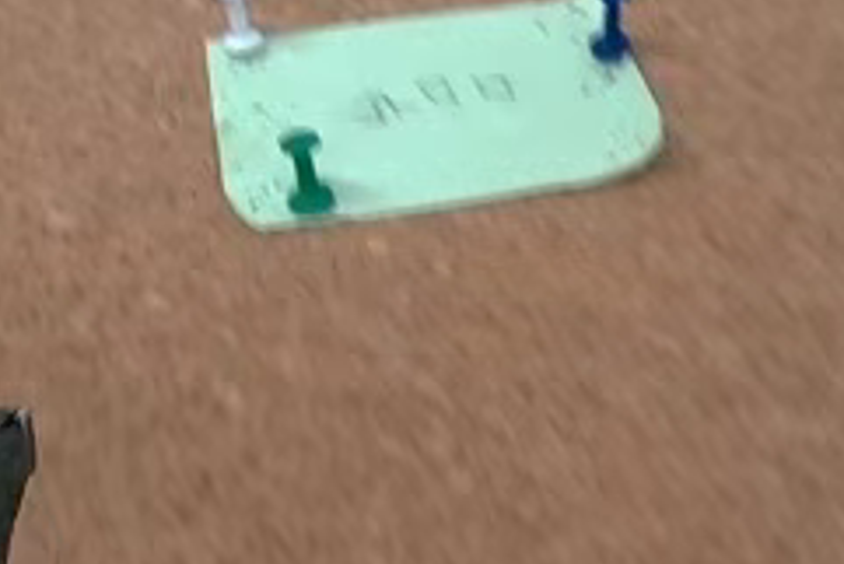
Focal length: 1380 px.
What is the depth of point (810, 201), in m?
0.22
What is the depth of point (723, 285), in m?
0.21
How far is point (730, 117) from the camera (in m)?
0.24
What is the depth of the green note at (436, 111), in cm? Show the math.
Physical size: about 7.5 cm
Edge pixels: (217, 141), (644, 84)
Size in the image = sqrt((644 - 217)^2 + (141 - 84)^2) = 431 px
Distance = focal length * physical size / size in the image = 1380 * 7.5 / 431 = 24.0 cm
